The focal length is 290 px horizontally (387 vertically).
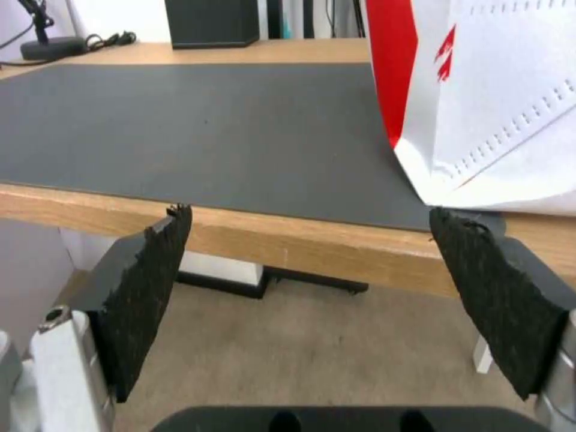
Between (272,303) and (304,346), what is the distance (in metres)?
0.207

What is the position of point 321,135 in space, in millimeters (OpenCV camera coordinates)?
(35, -66, 317)

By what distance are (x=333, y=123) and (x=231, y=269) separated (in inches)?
38.52

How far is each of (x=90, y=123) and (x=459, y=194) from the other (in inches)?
17.08

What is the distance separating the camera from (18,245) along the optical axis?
1.121 metres

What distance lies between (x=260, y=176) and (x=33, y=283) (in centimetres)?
138.4

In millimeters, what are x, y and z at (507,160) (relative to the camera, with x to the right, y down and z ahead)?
(146, -28, 194)

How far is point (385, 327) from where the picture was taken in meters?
1.099

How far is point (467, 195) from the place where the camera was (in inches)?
8.27

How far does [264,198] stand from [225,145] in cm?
10.0

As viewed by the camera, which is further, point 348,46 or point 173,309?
point 173,309

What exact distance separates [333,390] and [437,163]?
0.868m

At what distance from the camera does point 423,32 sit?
193mm

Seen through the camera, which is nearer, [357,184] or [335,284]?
[357,184]

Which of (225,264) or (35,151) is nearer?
(35,151)

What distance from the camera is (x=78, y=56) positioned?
79.6cm

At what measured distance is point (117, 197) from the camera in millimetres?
264

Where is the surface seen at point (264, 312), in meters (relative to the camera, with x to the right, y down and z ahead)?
(-0.098, 0.289, 1.184)

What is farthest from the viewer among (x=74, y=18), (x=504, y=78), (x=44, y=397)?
(x=74, y=18)

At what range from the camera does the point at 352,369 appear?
3.272ft

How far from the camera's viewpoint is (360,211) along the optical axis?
0.222 meters

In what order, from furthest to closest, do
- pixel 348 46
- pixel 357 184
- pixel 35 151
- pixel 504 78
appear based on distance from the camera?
pixel 348 46 → pixel 35 151 → pixel 357 184 → pixel 504 78

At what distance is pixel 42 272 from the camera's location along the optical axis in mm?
1224
